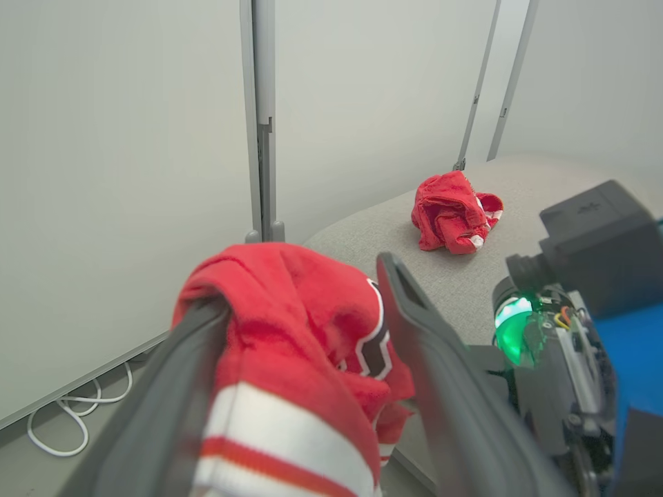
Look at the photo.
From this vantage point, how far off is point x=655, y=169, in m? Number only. 1.054
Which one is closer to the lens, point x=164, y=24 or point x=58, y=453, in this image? point x=164, y=24
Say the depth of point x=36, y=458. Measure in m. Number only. 0.573
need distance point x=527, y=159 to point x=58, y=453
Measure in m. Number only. 1.377
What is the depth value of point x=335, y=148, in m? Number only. 0.914
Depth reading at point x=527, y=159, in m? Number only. 1.061
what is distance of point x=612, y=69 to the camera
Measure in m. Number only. 1.036
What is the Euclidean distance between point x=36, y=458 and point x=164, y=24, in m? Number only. 0.783
